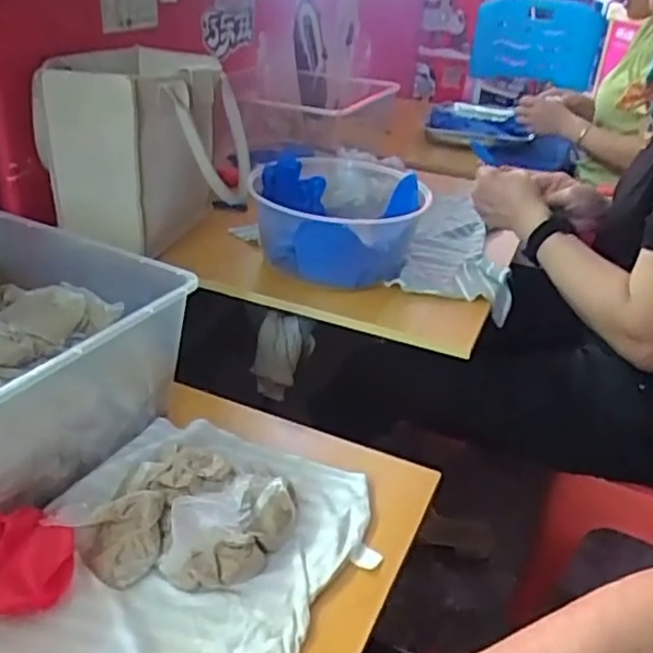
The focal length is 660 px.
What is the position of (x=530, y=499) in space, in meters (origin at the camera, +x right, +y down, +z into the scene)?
(0.352, 0.297, 1.141)

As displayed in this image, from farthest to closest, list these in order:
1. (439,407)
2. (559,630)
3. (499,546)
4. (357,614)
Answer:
(499,546) → (439,407) → (357,614) → (559,630)

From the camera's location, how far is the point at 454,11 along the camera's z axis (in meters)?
2.352

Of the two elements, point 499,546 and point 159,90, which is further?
point 499,546

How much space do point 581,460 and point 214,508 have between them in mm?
746

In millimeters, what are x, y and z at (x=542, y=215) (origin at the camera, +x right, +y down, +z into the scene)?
(273, -140, 836)

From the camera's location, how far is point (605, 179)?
1.463 metres

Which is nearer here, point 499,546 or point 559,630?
point 559,630

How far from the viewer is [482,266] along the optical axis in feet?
2.897

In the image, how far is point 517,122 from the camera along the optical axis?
1.535m

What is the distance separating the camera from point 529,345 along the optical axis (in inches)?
37.70

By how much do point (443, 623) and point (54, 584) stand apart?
69.8 cm

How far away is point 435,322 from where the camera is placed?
0.749m

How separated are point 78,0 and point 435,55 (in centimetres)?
172.5

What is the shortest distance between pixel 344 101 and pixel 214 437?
3.600 ft

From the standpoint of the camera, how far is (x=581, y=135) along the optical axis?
55.92 inches

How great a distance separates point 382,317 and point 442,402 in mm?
317

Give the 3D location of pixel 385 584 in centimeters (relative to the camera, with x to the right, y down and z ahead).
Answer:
(4.4, 19.5, 50.0)

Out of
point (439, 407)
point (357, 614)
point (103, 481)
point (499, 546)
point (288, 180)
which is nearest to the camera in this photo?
point (357, 614)

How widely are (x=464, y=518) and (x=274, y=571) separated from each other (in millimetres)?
726

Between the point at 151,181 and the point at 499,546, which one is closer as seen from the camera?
the point at 151,181

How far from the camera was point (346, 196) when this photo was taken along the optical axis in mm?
1005

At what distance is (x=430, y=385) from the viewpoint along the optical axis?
100.7 cm
